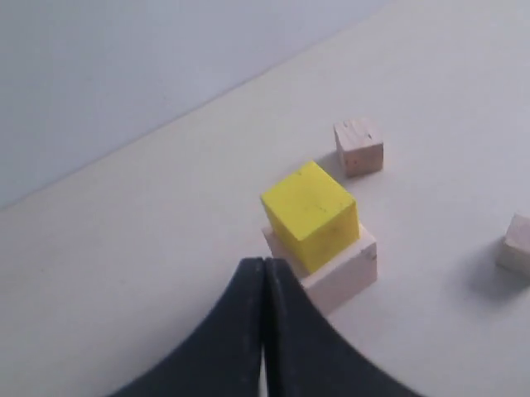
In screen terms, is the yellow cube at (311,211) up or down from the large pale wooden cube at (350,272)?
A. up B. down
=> A
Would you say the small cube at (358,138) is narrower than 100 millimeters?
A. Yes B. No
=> A
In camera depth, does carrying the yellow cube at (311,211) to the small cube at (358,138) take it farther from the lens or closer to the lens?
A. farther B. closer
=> A
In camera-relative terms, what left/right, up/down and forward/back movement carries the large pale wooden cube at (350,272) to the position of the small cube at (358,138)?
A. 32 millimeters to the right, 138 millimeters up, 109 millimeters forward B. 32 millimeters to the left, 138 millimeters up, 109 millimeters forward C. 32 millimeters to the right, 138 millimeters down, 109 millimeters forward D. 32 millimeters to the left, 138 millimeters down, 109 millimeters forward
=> A
